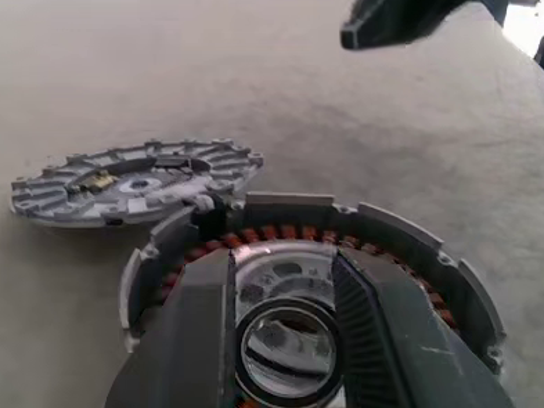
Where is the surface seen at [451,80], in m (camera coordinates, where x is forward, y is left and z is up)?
(0.356, -0.112, 0.077)

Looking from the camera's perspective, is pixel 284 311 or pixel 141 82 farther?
pixel 141 82

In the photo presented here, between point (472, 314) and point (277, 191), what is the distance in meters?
0.101

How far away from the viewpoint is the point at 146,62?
33.4cm

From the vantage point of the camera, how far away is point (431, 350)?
6.8 centimetres

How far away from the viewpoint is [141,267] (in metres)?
0.140

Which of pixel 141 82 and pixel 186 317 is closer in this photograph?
pixel 186 317

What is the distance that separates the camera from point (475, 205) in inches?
9.03

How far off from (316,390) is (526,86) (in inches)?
12.42

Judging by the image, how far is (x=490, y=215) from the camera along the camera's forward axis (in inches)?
8.82

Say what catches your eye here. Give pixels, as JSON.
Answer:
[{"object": "small ring", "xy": [287, 357]}]

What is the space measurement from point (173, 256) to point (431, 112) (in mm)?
204

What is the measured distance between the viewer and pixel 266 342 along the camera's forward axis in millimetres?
117

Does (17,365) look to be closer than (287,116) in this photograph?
Yes

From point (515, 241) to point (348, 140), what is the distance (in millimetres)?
92

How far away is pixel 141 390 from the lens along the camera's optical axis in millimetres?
63

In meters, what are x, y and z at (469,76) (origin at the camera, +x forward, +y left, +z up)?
(0.363, -0.126, 0.081)

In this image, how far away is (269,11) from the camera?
0.463m
